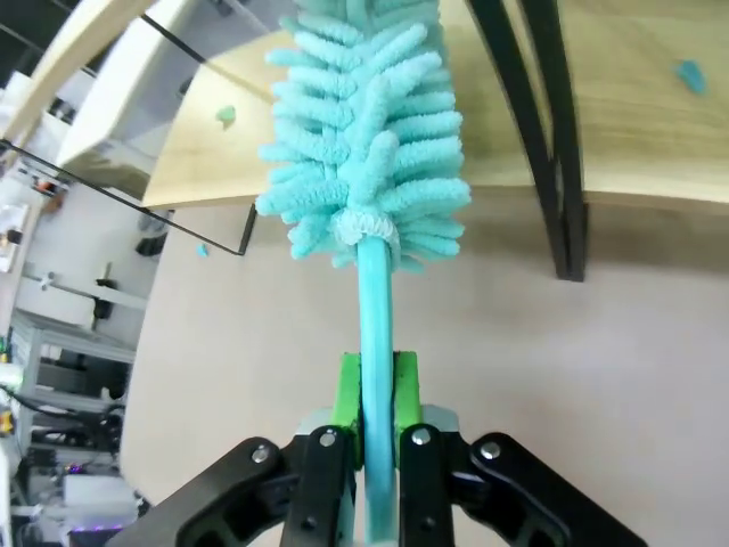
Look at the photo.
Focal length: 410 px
Let me know the depth of the teal handle at 376,309. Answer in centimetres.
=> 12.0
Range to the surface at 591,123? Answer in centimetres.
=> 19.0
Tell me if the surface at 493,398 is beyond 80 centimeters from the camera.
=> no
